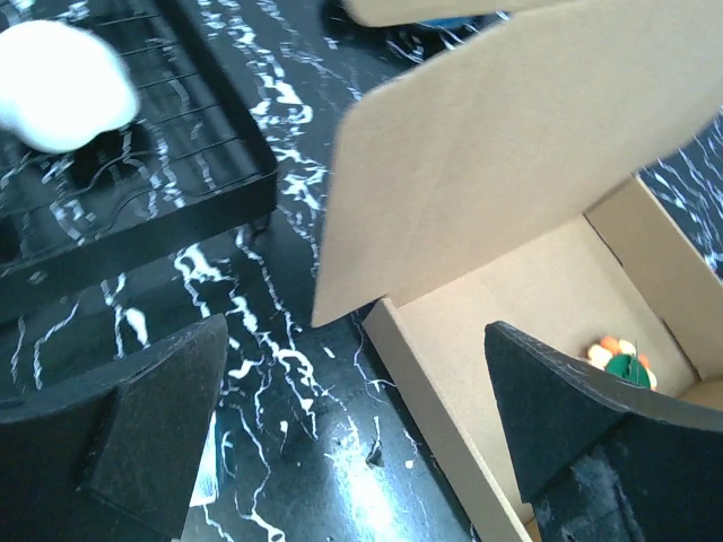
what depth is the spot at (499,318) at
(Unit: cm) Format: JSON

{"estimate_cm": 36.0}

Next, the distance between the spot at (499,318) and the spot at (241,468). (Unit: cm) Format: JSON

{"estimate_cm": 22.4}

The spot at (489,123) to the spot at (191,52), how far? (Unit: cm) Format: JSON

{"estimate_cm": 28.6}

Please report how much more distance separates the camera from the spot at (686,256) than from the spot at (489,123). (Unit: cm) Format: JSON

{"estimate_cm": 19.1}

